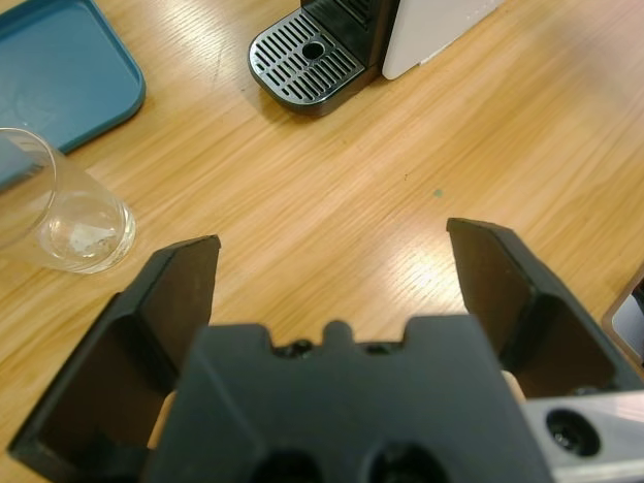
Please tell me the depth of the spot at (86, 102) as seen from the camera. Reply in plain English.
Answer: In camera coordinates, the spot at (86, 102) has a depth of 0.269 m.
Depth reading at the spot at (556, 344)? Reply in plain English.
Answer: Along the camera's viewing axis, the spot at (556, 344) is 0.069 m out.
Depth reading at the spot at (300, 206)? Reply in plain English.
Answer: The spot at (300, 206) appears at a camera distance of 0.256 m.
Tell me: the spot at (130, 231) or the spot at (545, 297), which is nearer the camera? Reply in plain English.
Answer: The nearer to the camera, of the spot at (130, 231) and the spot at (545, 297), is the spot at (545, 297).
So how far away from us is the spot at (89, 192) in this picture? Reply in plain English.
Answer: Seen from the camera, the spot at (89, 192) lies at a depth of 0.192 m.
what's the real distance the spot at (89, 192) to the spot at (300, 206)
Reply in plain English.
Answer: The distance of the spot at (89, 192) from the spot at (300, 206) is about 0.140 m.
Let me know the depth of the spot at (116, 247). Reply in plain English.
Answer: The z-distance from the camera to the spot at (116, 247) is 0.227 m.
